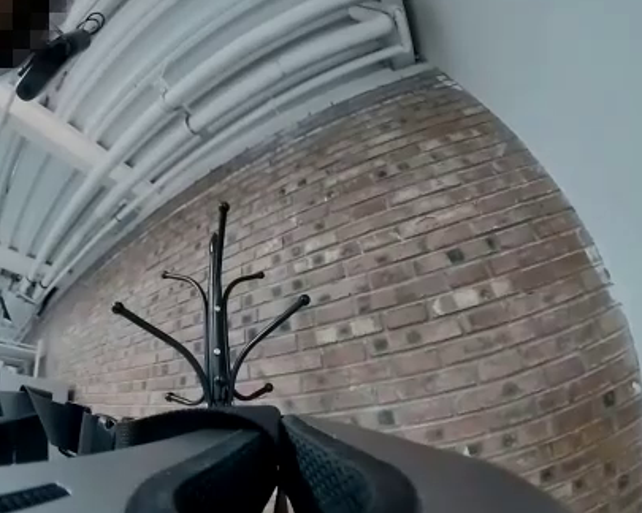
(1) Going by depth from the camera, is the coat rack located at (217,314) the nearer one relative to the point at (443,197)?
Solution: Yes.
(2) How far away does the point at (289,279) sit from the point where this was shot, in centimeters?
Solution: Maybe 74.9 centimeters.
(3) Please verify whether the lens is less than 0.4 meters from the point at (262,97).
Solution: No.
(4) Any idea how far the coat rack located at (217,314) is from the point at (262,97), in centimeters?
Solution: 100.6 centimeters
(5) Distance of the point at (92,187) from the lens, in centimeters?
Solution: About 99.2 centimeters from the camera.
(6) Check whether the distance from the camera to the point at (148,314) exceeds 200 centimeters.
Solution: No.
